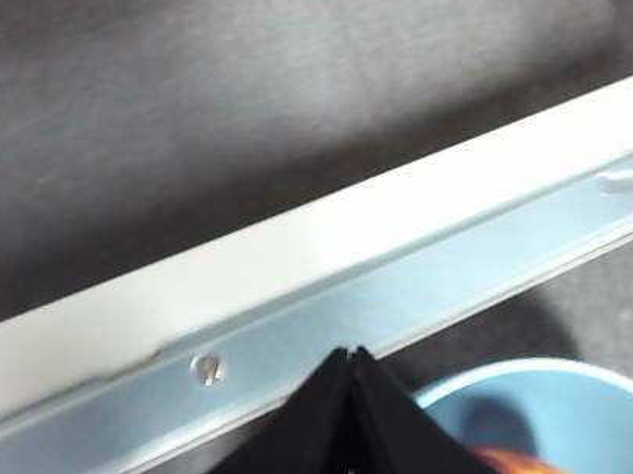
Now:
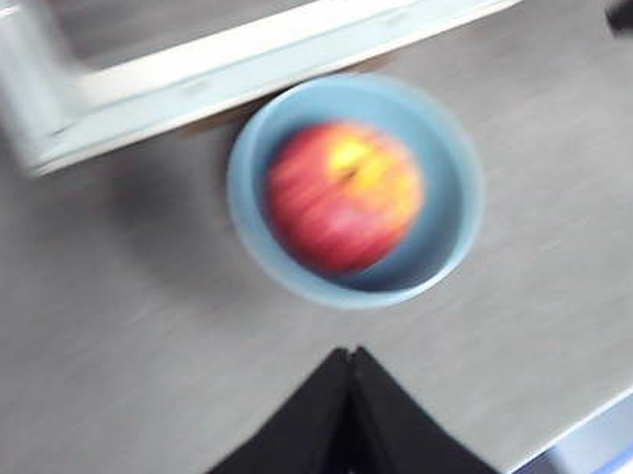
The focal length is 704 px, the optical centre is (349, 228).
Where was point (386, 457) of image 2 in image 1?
on the gripper
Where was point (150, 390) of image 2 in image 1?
out of view
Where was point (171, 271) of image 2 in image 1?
out of view
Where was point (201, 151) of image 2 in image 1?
hidden
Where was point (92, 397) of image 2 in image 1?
out of view
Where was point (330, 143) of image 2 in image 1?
out of view
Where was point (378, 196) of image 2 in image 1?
out of view
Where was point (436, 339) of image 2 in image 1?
out of view
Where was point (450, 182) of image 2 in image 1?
out of view
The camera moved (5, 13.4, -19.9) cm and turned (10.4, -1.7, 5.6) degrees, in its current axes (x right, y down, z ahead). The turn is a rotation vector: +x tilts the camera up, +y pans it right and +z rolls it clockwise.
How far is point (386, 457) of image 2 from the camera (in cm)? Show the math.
Match in image 1: it moves with the camera, so can't triangulate
Depth by eye ~ 9.0 cm
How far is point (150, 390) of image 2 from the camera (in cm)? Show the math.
Match in image 1: out of view, so can't triangulate
Depth by eye ~ 34.4 cm
